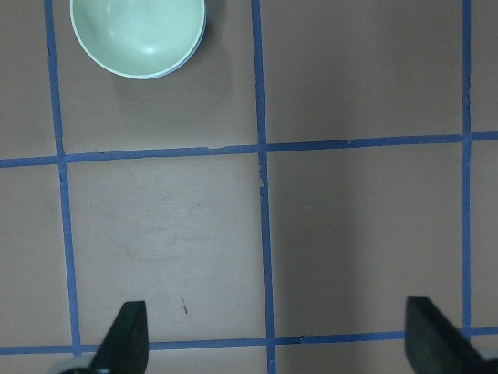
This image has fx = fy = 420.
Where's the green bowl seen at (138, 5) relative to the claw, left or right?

left

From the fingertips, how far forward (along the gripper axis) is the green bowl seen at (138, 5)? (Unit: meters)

0.35 m

